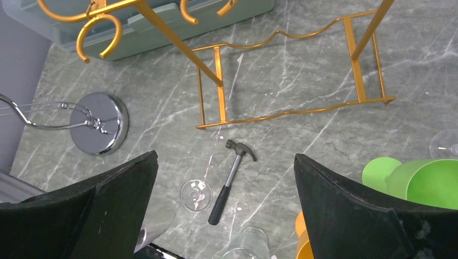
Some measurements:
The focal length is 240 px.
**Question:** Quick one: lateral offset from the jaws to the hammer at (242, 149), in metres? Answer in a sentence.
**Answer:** To be in line with the hammer at (242, 149), the fingertips should slide 0.023 metres right.

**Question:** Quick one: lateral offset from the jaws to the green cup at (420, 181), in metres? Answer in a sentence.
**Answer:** To be in line with the green cup at (420, 181), the fingertips should slide 0.263 metres right.

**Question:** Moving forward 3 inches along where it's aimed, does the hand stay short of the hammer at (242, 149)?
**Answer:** yes

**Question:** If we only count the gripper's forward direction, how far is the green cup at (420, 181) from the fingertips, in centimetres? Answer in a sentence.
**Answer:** The forward offset of the green cup at (420, 181) from the gripper's fingertips along the tool axis is 7.0 centimetres.

